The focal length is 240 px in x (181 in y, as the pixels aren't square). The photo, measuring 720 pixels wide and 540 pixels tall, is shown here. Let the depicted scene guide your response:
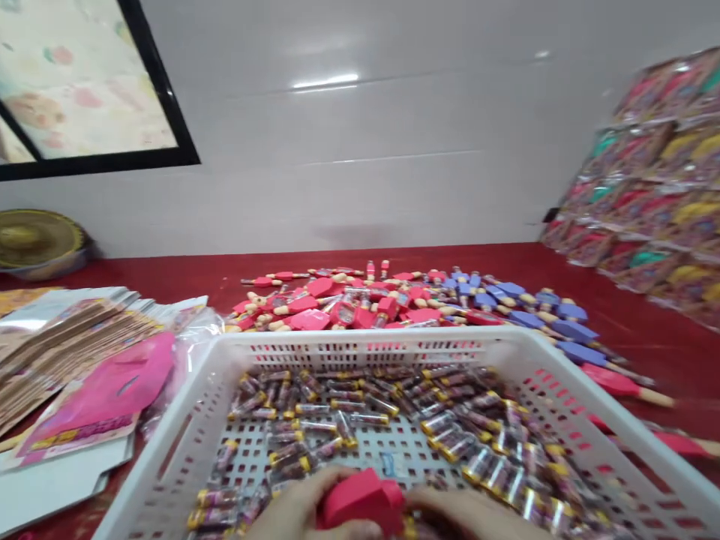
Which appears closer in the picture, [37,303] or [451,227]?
[37,303]

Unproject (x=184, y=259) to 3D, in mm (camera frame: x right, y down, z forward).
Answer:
(-1000, -80, 1176)

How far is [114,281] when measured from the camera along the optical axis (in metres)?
0.97

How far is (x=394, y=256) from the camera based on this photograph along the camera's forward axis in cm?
112.0

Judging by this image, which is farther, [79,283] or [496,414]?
[79,283]

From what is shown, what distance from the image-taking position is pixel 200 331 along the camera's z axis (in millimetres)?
561

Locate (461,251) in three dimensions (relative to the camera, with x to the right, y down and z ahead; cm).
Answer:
(43.5, -11.1, 117.0)

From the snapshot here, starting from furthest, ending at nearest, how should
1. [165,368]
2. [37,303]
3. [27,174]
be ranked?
[27,174]
[37,303]
[165,368]

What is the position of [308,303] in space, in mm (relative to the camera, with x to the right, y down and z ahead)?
(-134, 114, 590)

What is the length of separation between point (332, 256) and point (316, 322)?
0.70 meters

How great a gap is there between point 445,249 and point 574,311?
0.51 metres

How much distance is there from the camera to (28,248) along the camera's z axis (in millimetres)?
887

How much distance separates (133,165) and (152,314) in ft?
2.78

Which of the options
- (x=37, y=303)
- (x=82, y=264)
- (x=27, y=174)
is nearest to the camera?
(x=37, y=303)

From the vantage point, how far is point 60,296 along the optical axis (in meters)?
0.59

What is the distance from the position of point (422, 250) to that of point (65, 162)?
164.8 centimetres

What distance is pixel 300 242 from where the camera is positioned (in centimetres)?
176.8

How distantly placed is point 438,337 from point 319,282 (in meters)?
0.32

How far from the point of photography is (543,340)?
1.558 ft

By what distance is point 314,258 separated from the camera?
113.6 cm

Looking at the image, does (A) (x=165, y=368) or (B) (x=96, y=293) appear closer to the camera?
(A) (x=165, y=368)

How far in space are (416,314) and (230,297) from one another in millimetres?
644

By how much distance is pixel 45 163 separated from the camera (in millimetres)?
759
